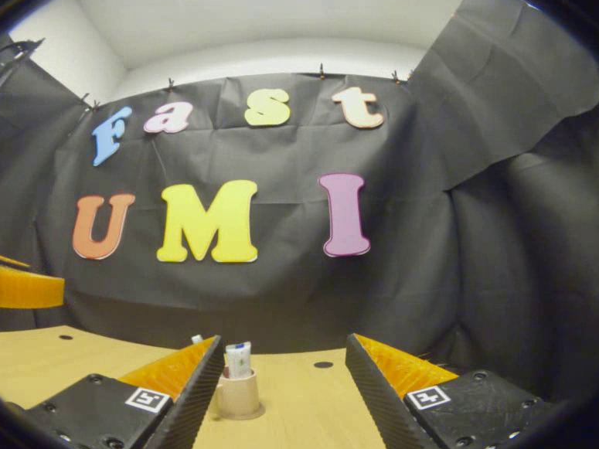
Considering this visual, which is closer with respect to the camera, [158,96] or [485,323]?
[485,323]

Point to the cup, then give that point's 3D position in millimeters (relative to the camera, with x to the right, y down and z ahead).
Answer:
(237, 395), at (-106, 344, 329)

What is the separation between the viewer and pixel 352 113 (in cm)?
97.0

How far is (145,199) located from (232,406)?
84.5 centimetres

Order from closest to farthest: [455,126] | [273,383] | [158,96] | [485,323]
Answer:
1. [273,383]
2. [485,323]
3. [455,126]
4. [158,96]

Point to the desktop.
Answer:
[292,424]

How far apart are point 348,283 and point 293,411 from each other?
1.645 ft

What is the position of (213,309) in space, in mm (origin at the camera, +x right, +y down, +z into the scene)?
(-274, 310, 717)

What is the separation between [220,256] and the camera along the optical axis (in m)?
0.78

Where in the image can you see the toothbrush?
(197, 340)

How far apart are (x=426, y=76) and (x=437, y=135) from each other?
14.43 inches

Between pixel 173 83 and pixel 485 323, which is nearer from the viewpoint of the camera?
pixel 485 323

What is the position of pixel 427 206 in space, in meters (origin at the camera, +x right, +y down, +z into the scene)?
(0.471, -0.076, 0.826)

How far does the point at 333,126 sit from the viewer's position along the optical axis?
3.178ft

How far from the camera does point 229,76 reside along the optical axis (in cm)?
104.3

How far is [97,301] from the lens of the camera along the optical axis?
646 mm

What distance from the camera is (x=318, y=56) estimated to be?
1471mm

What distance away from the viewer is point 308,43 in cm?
153.5

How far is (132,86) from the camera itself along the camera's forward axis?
1.43 metres

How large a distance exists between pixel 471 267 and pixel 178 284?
985 millimetres

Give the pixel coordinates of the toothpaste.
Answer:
(237, 358)
